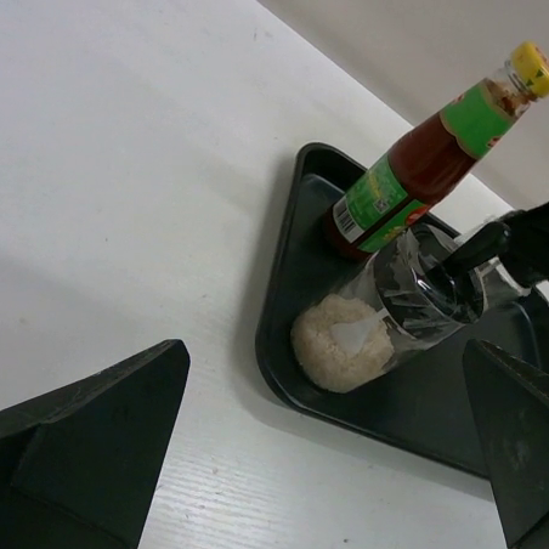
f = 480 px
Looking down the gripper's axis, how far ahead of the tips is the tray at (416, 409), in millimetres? 78
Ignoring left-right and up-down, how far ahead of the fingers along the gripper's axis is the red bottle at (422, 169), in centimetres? 18.4
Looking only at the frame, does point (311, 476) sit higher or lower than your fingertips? lower
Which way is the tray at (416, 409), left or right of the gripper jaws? right
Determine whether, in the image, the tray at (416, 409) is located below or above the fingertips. below
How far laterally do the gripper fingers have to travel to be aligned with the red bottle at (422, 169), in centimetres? 6.0 to the right
